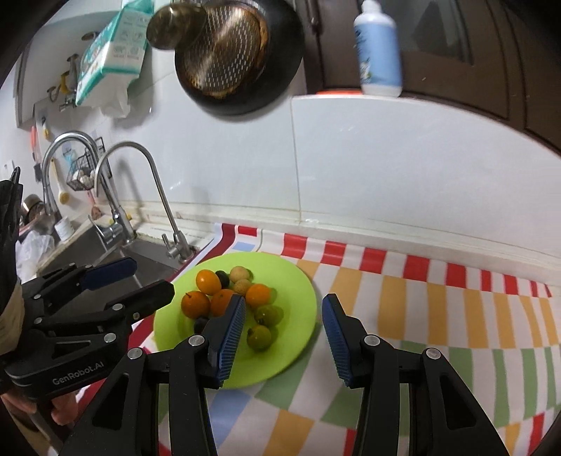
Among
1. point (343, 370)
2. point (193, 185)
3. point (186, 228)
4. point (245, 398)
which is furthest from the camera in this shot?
point (186, 228)

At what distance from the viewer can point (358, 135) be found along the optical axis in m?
0.251

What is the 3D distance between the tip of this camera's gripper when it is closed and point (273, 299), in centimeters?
15.8

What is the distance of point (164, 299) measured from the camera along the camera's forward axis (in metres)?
0.122

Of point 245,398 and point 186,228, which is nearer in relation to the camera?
point 245,398

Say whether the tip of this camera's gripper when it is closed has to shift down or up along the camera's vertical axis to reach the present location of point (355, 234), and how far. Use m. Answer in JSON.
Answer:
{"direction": "up", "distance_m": 0.047}

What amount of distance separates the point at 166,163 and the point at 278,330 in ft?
1.387

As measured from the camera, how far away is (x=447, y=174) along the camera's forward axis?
22.4 cm

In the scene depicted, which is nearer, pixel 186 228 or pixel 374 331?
pixel 374 331

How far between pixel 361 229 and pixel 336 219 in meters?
0.043

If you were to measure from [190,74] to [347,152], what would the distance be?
0.268 metres

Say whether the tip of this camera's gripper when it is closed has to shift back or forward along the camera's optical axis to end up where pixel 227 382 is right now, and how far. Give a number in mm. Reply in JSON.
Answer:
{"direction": "forward", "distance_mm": 48}

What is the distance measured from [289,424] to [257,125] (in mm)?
383

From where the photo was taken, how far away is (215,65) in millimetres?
214

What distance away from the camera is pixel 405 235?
29.9 centimetres

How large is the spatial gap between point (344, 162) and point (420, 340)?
25.5 centimetres

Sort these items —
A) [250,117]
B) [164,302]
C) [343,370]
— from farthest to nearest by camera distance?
[250,117] → [164,302] → [343,370]

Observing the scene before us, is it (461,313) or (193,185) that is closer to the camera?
(461,313)

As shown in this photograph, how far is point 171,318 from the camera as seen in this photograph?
0.252 m

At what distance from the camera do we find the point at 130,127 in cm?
39.0

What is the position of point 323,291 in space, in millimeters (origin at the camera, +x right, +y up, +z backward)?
(54, -69, -291)

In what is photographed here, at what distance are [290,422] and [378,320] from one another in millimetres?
159

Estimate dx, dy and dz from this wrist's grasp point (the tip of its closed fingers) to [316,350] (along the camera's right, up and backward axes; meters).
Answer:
(0.035, -0.086, -0.089)

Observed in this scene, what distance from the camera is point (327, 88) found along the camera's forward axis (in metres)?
0.280

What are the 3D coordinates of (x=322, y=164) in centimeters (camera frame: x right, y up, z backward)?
(5.6, 11.2, -29.6)

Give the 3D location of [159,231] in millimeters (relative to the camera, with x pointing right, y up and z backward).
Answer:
(-326, 26, -497)

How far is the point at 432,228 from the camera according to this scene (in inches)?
10.91
